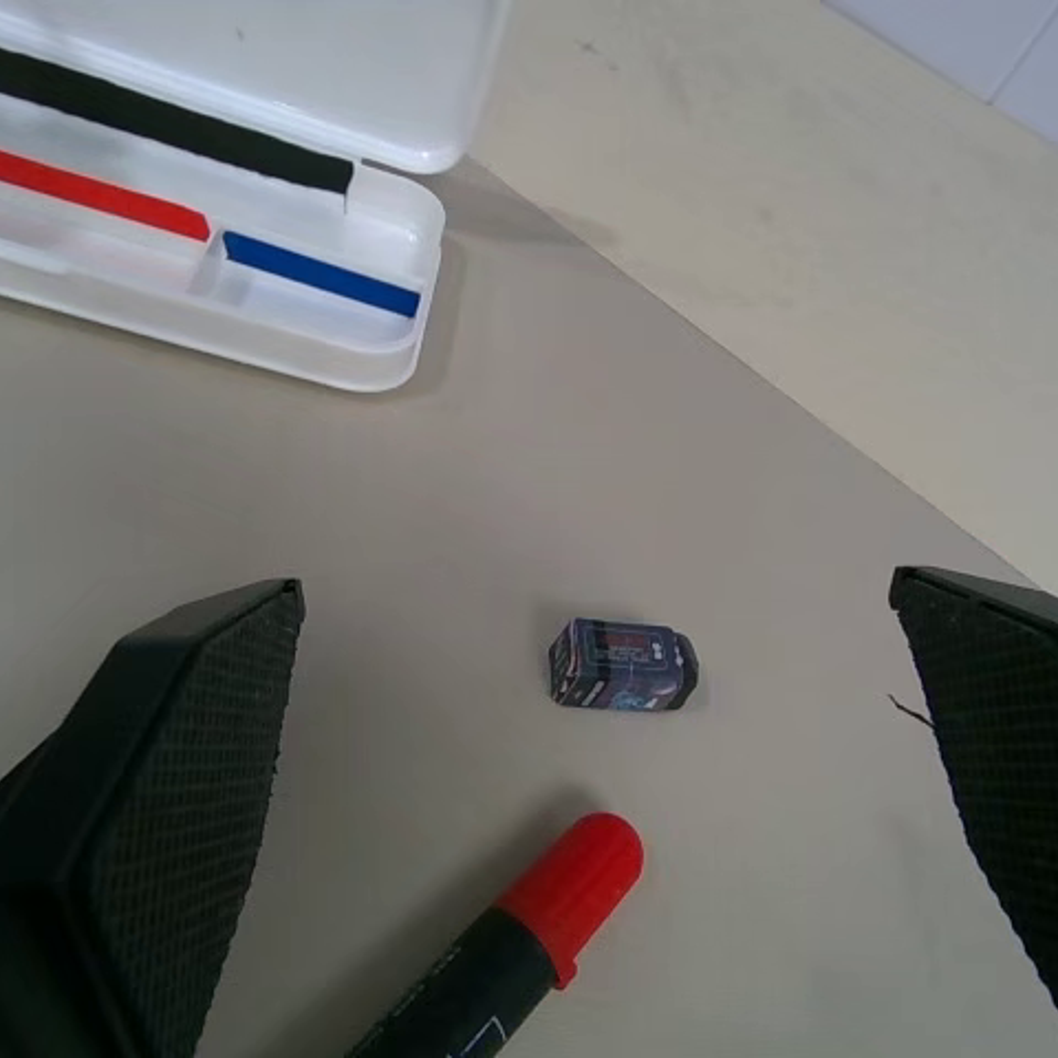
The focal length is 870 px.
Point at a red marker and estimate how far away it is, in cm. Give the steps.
Pixel: (461, 1012)
Opposite edges: (472, 925), (543, 996)
Apparent size = √((543 − 472)² + (996 − 925)²) = 100 px
Real size ≈ 1.8 cm
Depth = focal length × real size / apparent size = 870 × 1.8 / 100 = 15.7 cm
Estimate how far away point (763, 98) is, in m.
0.49
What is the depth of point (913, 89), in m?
0.57
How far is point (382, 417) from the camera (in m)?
0.25
